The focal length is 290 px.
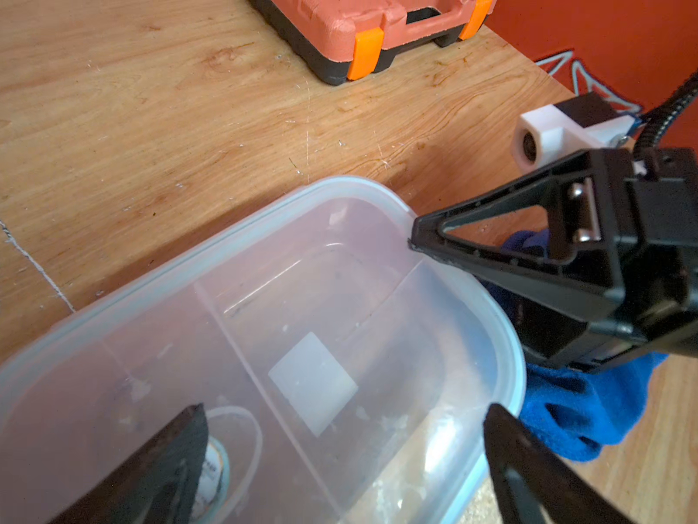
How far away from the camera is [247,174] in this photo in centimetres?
22.6

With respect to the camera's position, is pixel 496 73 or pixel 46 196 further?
pixel 496 73

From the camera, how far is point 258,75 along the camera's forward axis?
0.899 ft

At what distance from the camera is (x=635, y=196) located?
0.130m

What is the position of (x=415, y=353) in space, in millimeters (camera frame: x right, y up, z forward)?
(43, -56, 197)

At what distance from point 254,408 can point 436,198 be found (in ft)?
0.677

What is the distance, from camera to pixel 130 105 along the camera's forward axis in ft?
0.746

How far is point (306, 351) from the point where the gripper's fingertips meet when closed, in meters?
0.089

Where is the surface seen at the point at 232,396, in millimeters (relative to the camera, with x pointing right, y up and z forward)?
(-65, -70, 164)

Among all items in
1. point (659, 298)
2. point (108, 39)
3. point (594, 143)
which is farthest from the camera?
point (108, 39)

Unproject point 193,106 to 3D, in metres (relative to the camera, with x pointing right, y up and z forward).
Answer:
(-0.132, 0.124, 0.241)

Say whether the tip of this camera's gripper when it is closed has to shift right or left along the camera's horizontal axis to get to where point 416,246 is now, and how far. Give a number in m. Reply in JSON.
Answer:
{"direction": "right", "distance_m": 0.041}

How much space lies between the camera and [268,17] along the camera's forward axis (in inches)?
11.78

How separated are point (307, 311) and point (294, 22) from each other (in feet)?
0.830

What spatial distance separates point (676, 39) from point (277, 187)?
1.703 ft

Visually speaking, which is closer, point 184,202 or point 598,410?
point 598,410

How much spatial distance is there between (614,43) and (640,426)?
456mm

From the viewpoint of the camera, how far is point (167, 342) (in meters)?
0.167

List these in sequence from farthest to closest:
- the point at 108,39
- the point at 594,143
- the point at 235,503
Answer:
the point at 108,39 > the point at 594,143 > the point at 235,503

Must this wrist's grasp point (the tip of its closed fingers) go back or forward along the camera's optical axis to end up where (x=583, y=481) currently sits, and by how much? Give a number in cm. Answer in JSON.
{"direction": "back", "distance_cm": 3.0}

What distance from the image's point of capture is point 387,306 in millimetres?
207

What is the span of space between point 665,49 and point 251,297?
1.868 feet

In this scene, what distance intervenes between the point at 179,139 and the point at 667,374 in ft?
1.357

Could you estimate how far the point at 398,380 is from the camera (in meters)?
0.188

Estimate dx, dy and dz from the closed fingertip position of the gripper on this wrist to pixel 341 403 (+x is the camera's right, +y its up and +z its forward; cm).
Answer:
(-0.1, -3.0, 7.9)

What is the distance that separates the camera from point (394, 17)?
10.60 inches
